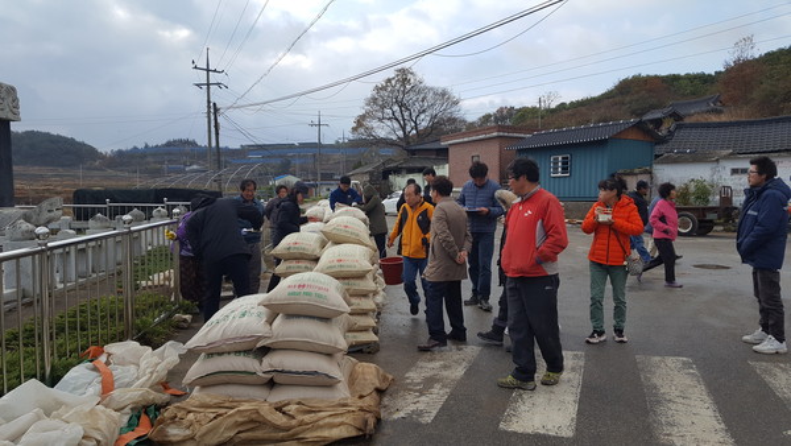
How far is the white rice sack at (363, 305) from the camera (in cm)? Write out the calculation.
Opposite edges: (349, 305), (376, 304)
Actual size: about 27.2 cm
Apparent size = sqrt((376 - 349)^2 + (305 - 304)^2) = 27 px
Focal length: about 530 px
Distance = focal length * actual size / apparent size = 530 * 27.2 / 27 = 533.9 cm
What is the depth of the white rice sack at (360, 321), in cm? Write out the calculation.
Opposite edges: (347, 323), (376, 322)
Actual size: about 28.8 cm
Apparent size = sqrt((376 - 347)^2 + (323 - 322)^2) = 29 px
Distance = focal length * actual size / apparent size = 530 * 28.8 / 29 = 526.3 cm
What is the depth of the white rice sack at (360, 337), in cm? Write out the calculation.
Opposite edges: (346, 340), (377, 336)
Actual size: about 30.7 cm
Apparent size = sqrt((377 - 346)^2 + (340 - 336)^2) = 31 px
Distance = focal length * actual size / apparent size = 530 * 30.7 / 31 = 524.9 cm
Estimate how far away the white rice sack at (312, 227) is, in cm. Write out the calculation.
Opposite edges: (300, 227), (323, 227)
Actual size: about 33.9 cm
Apparent size = 323 - 300 = 23 px
Distance = focal length * actual size / apparent size = 530 * 33.9 / 23 = 781.2 cm
